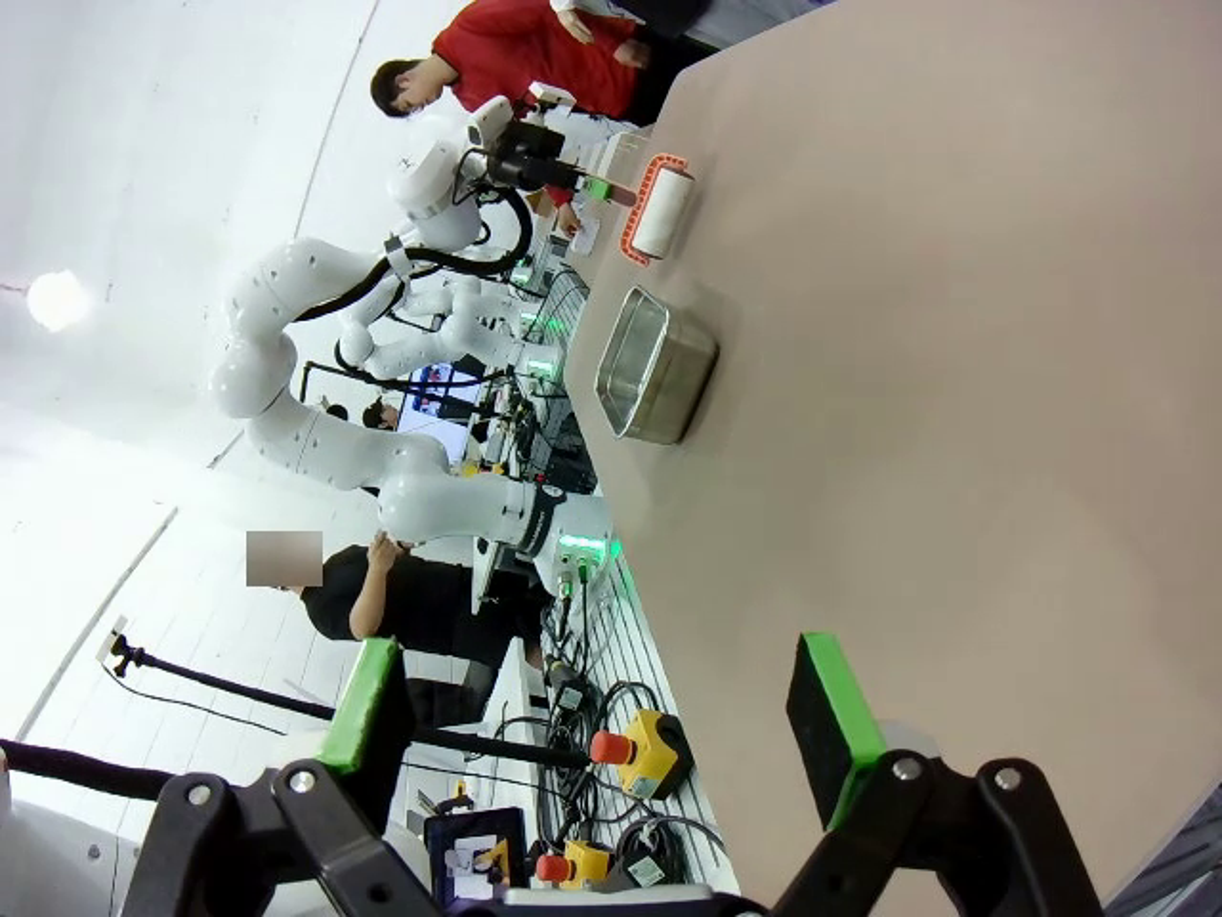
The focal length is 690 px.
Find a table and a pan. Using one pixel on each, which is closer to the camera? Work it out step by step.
Table: pixel (955, 383), depth ~ 31.3 cm
Pan: pixel (653, 365), depth ~ 58.3 cm
Compare the depths: 31.3 < 58.3
Closer: table
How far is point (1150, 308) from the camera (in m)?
0.207
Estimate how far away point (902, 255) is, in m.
0.379
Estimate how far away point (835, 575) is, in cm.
36.8
